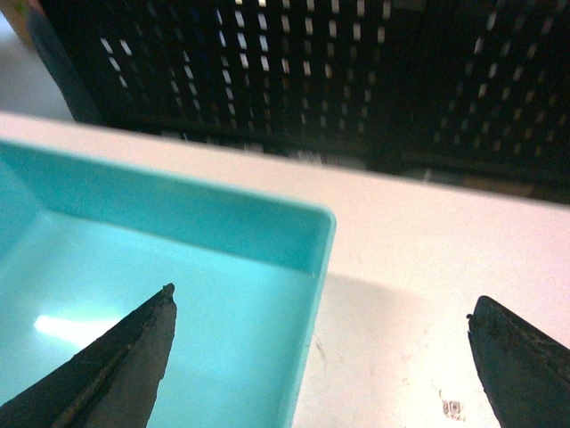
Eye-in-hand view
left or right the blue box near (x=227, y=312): Left
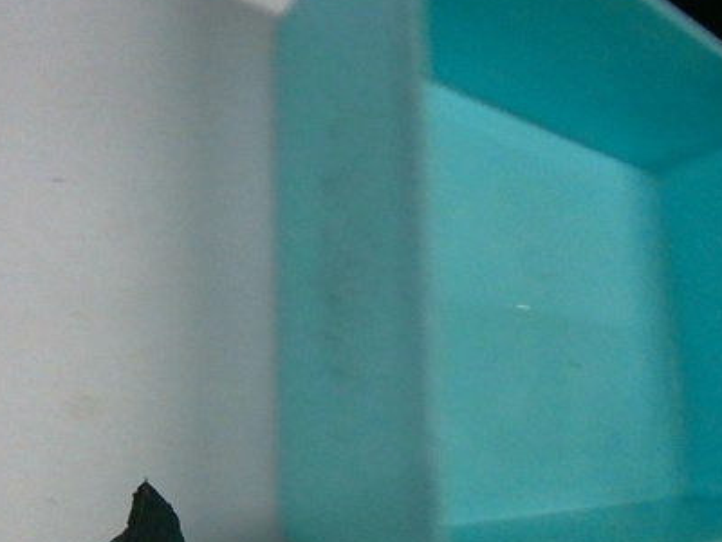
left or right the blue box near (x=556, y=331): Right
